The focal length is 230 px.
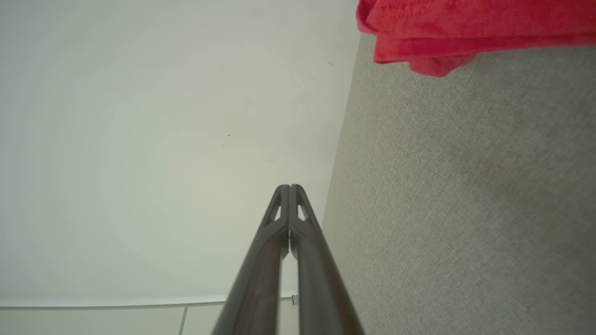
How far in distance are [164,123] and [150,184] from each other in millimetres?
204

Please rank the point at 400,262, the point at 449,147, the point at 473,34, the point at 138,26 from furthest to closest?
the point at 138,26 > the point at 400,262 > the point at 449,147 > the point at 473,34

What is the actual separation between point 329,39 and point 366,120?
0.28 metres

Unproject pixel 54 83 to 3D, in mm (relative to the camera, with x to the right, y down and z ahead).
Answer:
(-505, -173, 453)

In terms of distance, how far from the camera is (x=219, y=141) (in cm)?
58.7

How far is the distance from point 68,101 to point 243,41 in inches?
15.98

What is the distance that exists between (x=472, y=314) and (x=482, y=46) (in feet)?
0.49

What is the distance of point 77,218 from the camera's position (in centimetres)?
66.2

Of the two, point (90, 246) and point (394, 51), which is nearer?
point (394, 51)

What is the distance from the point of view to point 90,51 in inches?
17.04

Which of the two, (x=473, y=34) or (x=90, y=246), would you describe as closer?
(x=473, y=34)

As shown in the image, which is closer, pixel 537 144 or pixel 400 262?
pixel 537 144

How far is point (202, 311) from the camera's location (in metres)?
0.90

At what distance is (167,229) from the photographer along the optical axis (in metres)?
0.75

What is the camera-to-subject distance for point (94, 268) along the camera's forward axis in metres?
0.80

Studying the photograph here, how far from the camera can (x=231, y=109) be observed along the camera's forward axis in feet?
1.78

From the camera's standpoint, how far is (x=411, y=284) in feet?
0.62

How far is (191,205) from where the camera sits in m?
0.70

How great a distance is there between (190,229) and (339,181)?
587mm

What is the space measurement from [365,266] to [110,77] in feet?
1.95

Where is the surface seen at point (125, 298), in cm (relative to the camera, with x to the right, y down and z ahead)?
(-76.1, 58.9, 98.9)

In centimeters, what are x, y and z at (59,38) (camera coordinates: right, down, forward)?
(-45.4, -24.5, 41.1)

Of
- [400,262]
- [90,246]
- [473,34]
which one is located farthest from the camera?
[90,246]
